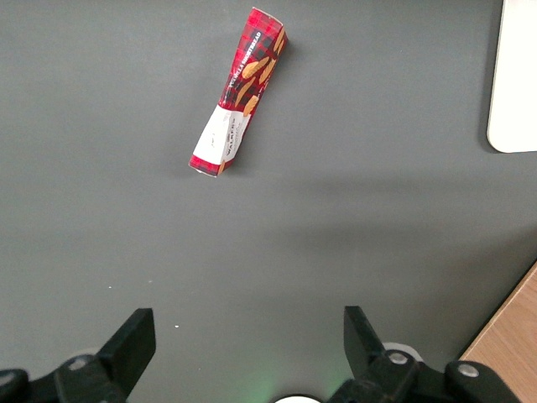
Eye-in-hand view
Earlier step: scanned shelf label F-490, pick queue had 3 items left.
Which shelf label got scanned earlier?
Shelf label F-490
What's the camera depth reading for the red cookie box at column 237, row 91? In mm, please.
407 mm
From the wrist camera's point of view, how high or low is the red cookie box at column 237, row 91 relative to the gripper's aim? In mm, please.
152 mm up
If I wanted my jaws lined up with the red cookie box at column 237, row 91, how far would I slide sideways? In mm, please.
29 mm left
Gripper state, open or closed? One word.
Open
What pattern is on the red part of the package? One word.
Plaid
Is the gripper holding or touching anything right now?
No, nothing is between the fingers.
